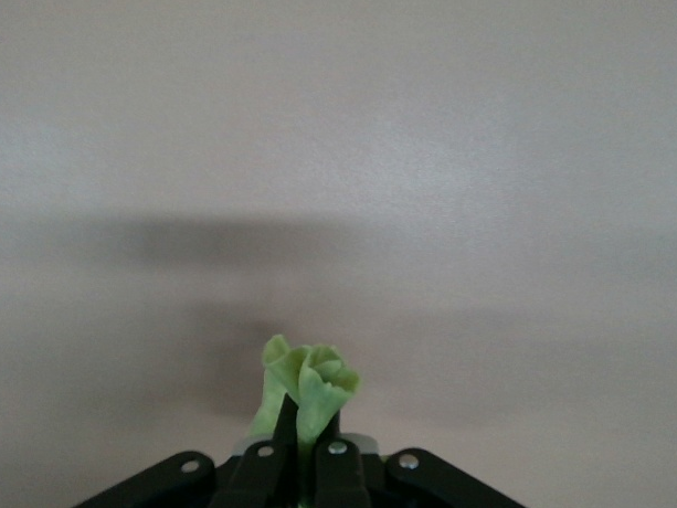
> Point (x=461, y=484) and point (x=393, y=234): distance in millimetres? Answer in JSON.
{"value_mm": 181}
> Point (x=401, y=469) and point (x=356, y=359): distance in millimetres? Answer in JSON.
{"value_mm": 170}
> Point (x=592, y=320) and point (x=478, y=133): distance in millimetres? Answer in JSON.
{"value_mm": 143}
